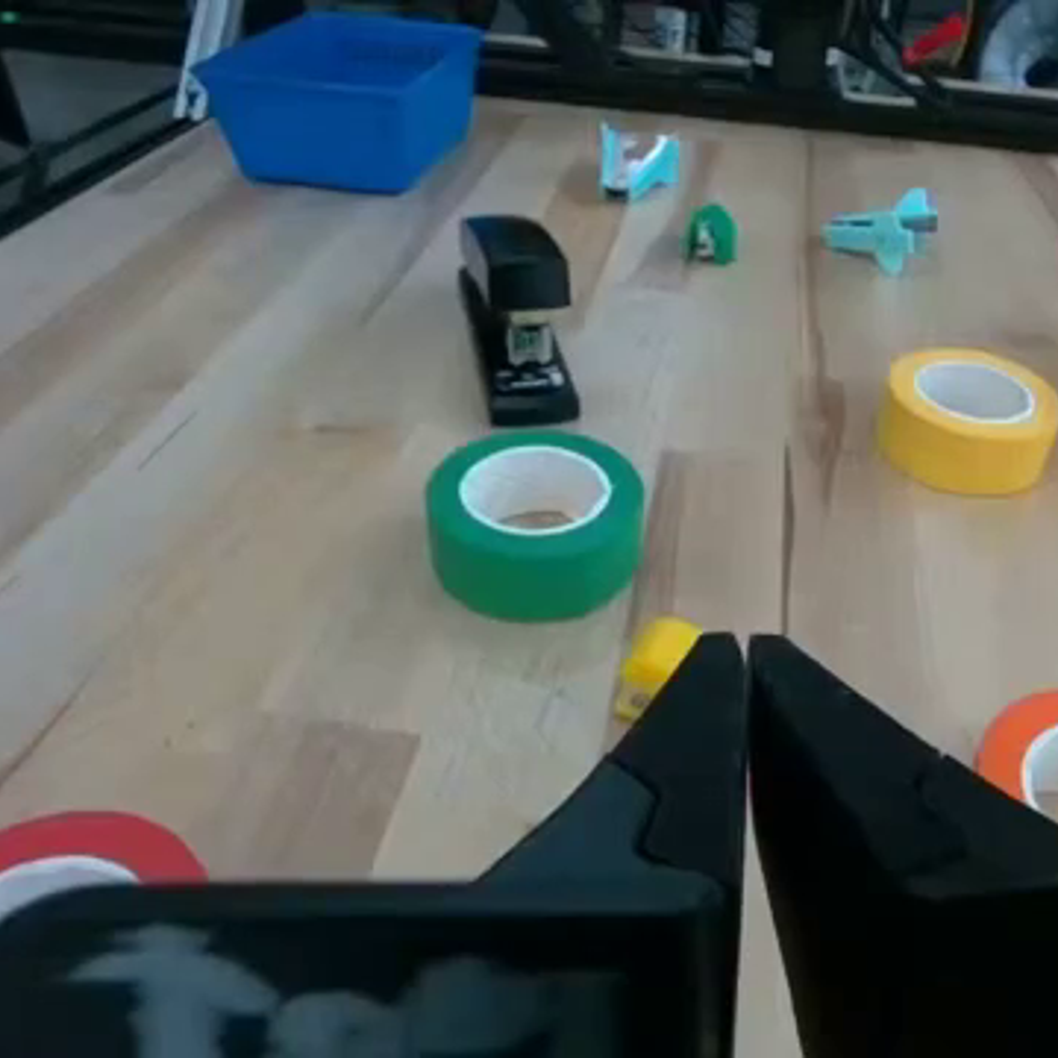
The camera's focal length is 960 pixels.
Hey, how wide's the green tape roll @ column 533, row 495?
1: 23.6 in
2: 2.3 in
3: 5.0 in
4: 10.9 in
2
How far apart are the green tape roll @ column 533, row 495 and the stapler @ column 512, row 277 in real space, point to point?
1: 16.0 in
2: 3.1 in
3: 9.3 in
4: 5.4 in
2
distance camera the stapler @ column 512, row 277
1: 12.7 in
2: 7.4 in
1
